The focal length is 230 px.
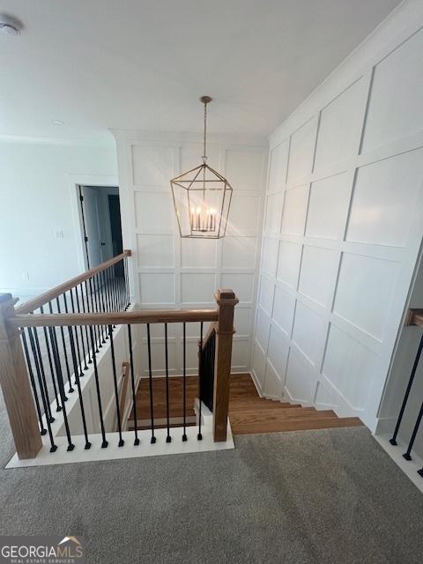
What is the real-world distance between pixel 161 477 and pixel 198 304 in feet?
8.62

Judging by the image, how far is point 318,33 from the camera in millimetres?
1373

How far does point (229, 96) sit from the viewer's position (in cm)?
207

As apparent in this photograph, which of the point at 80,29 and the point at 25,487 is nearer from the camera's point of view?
the point at 25,487

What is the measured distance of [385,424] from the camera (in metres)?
1.40

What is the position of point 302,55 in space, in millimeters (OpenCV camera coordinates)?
(619, -1535, 1553)

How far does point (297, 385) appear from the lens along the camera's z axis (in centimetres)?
239

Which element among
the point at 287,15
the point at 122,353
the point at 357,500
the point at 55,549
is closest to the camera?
the point at 55,549

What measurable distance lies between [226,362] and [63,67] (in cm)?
241

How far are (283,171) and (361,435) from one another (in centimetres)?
265

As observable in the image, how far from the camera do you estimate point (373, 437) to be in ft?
4.53

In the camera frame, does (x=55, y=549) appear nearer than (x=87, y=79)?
Yes

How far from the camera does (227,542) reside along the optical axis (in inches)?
35.4

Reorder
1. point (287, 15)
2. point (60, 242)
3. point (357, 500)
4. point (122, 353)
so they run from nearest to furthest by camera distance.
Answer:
point (357, 500) < point (287, 15) < point (122, 353) < point (60, 242)

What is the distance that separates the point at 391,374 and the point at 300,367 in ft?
3.54

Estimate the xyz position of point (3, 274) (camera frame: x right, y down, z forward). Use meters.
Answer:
(-3.66, -0.13, 4.02)

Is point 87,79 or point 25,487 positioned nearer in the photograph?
point 25,487

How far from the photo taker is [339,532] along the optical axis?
935 mm

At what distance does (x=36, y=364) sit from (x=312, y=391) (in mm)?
2139

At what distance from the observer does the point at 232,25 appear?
1320 millimetres

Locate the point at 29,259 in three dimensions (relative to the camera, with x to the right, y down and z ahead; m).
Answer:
(-3.17, -0.39, 3.99)

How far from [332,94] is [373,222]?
1.15 meters

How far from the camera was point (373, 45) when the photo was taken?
139 centimetres
